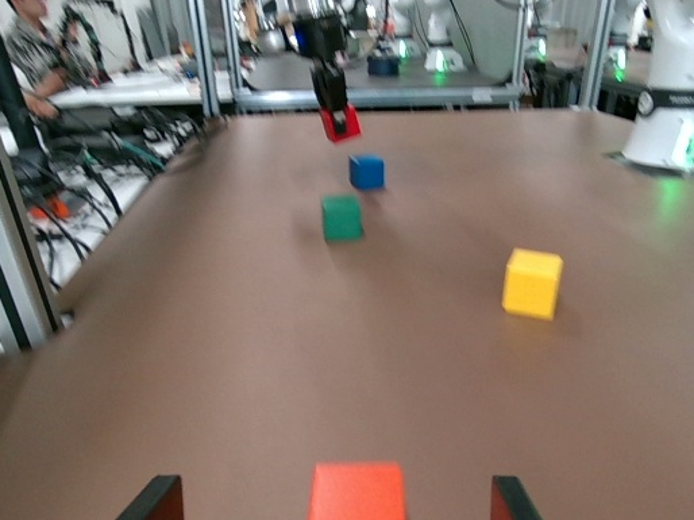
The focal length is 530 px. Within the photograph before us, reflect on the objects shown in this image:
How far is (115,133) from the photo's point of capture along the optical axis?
126.5 centimetres

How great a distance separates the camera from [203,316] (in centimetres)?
54.2

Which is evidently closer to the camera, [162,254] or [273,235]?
[162,254]

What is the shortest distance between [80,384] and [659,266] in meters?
0.64

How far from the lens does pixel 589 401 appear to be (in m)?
0.40

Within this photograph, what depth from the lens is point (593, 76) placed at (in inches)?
64.39

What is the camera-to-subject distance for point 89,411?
41.2cm

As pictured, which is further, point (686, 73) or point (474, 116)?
point (474, 116)

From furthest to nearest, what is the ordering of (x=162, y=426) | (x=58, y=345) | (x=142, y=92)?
1. (x=142, y=92)
2. (x=58, y=345)
3. (x=162, y=426)

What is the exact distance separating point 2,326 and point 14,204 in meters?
0.11

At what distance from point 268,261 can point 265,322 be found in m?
0.15

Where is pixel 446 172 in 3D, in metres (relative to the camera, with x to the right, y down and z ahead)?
(0.194, -0.170, 1.024)

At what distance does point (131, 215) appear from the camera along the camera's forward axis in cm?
83.5

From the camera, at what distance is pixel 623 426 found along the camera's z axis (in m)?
0.38

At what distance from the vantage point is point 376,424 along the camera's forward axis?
389 millimetres

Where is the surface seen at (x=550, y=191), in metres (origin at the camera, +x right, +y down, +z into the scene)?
(0.355, -0.120, 0.902)

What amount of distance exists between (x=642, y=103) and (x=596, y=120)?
52.3cm

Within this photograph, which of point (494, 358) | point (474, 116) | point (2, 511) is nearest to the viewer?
point (2, 511)

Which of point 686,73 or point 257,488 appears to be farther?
point 686,73

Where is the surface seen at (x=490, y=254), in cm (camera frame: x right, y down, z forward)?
(18.5, -0.7, 66.7)

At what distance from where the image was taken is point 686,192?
887 millimetres

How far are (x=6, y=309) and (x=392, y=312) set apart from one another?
1.154 ft

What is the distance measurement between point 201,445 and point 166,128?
1178 millimetres
